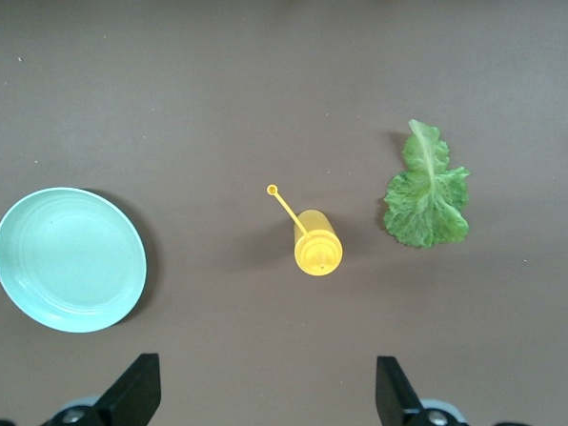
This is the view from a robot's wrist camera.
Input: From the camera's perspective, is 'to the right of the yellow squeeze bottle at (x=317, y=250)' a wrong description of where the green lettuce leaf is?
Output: No.
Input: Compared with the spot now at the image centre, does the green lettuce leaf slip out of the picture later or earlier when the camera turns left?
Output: Earlier.
